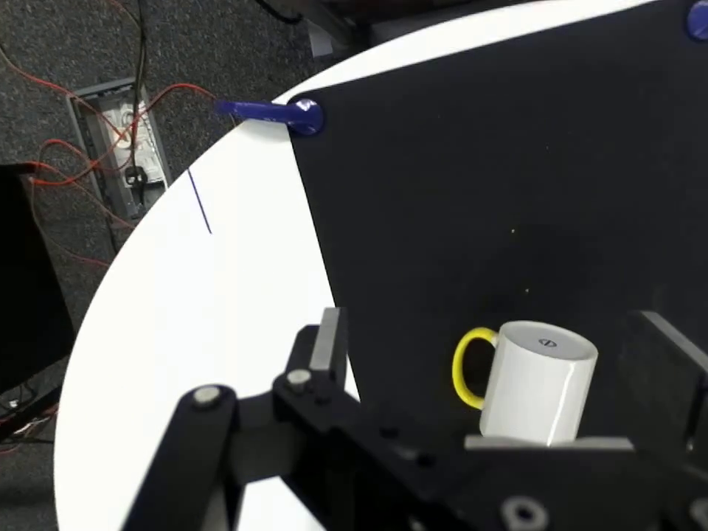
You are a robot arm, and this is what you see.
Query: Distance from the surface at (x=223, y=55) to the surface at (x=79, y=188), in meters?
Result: 0.513 m
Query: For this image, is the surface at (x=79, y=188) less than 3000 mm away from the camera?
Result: yes
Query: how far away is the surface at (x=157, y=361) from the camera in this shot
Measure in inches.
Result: 21.4 in
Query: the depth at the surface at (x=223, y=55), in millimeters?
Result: 1174 mm
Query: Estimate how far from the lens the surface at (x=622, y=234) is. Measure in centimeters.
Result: 42.7 cm
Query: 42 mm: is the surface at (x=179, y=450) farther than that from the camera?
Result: yes
